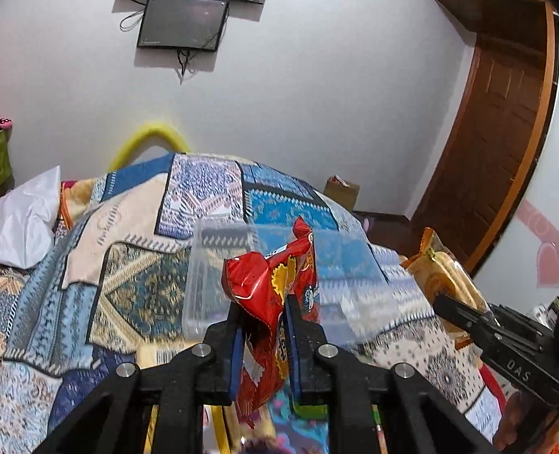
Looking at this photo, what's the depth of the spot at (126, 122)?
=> 105 centimeters
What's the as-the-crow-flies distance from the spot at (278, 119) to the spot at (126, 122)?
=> 83 centimeters
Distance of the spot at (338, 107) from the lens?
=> 139 centimeters
